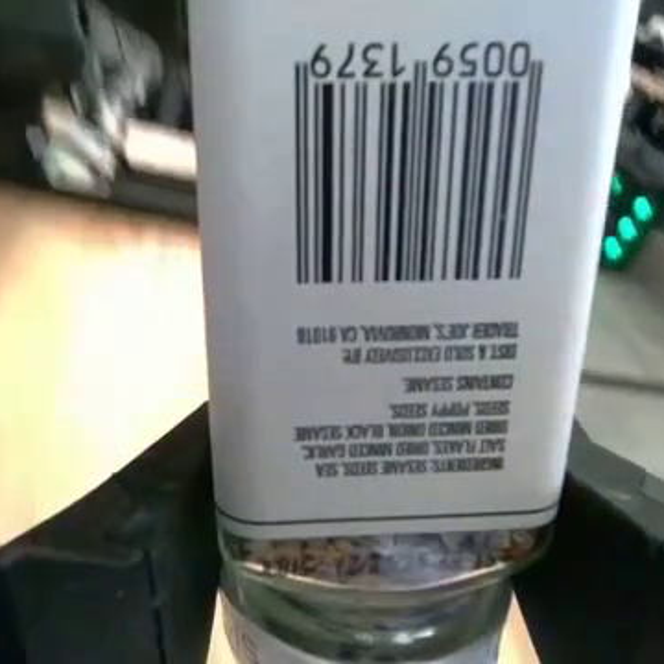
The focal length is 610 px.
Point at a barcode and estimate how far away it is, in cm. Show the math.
Location: (415, 144)
Endpoints: (296, 172), (532, 172)
Size in the image = 532 − 296 = 236 px
Actual size ≈ 2.4 cm
Distance = focal length × actual size / size in the image = 610 × 2.4 / 236 = 6.2 cm
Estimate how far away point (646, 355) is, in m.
2.517
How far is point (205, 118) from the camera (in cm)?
6.0
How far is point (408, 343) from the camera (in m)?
0.065
